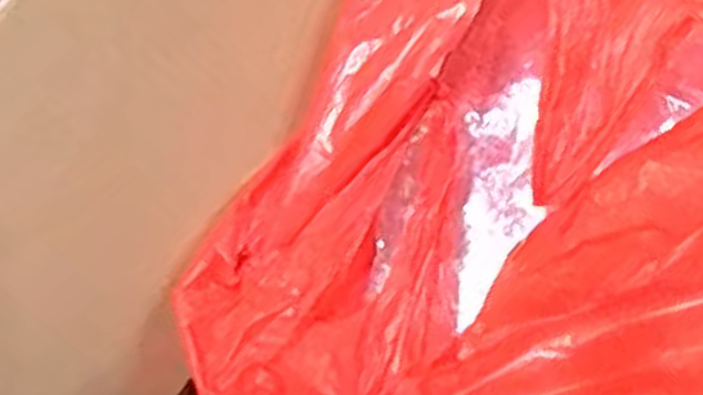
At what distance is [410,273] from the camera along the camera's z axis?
0.68 meters

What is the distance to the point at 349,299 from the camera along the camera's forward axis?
705mm

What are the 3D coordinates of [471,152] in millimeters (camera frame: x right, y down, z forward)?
(95, -35, 800)

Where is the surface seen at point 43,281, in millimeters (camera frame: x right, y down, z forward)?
(-154, 43, 563)

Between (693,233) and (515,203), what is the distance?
0.16 meters

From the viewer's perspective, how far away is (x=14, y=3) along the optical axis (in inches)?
19.83

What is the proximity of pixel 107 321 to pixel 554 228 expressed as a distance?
267 millimetres

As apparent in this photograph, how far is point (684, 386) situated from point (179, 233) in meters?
0.32

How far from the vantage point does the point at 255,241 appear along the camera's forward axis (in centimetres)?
65.3

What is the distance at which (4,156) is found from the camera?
0.52 m

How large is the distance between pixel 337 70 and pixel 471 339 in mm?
215

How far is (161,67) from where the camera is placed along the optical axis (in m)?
0.57

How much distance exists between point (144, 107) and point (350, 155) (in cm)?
13.1

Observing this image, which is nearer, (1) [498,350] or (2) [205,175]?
(2) [205,175]

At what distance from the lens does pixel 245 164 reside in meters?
0.63

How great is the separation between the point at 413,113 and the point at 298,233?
0.11m

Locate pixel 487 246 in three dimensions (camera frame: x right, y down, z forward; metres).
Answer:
(0.104, 0.038, 0.782)

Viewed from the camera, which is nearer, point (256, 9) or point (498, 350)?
point (256, 9)

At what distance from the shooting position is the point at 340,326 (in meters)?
0.69

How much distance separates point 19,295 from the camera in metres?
0.56
